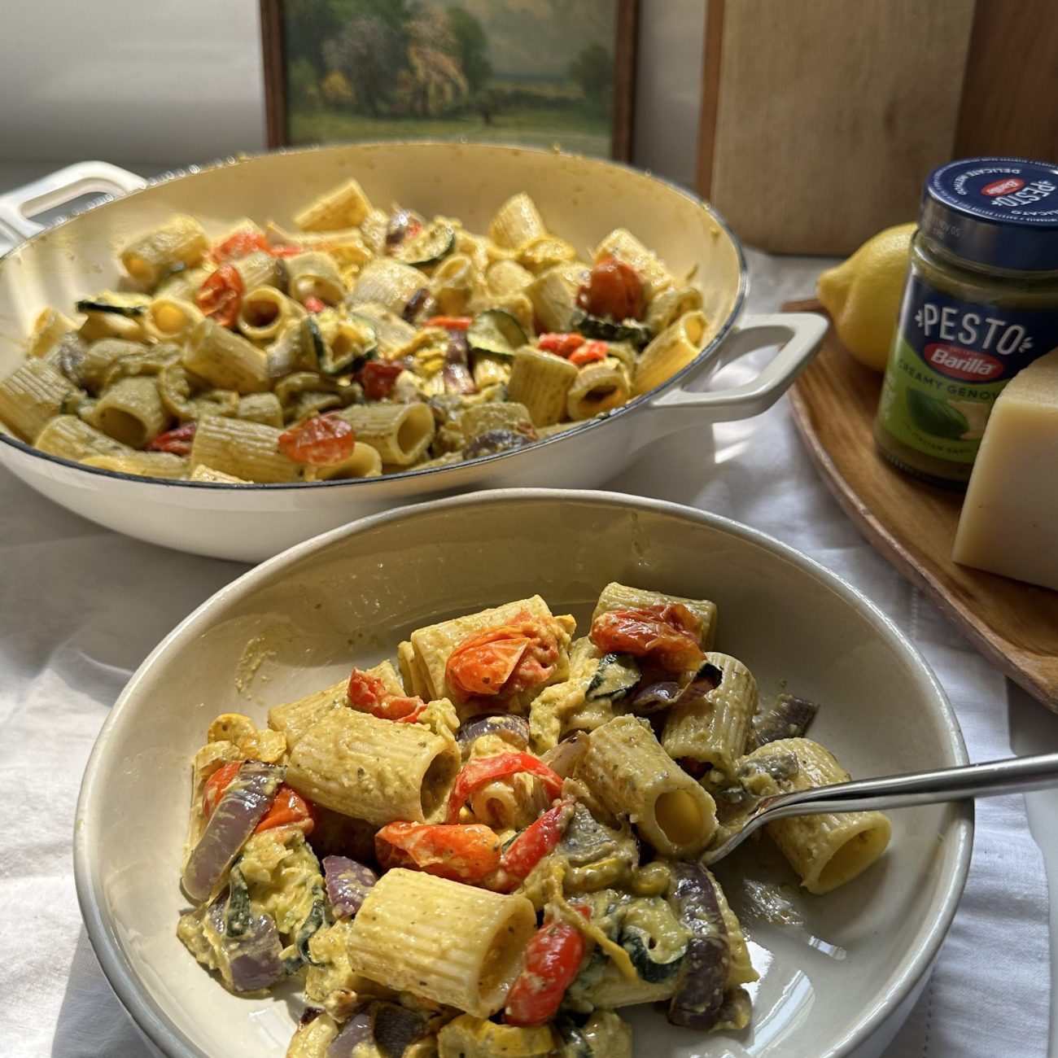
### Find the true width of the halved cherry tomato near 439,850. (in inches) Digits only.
0.5

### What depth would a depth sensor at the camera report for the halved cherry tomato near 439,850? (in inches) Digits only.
16.9

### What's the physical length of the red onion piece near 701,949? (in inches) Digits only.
1.6

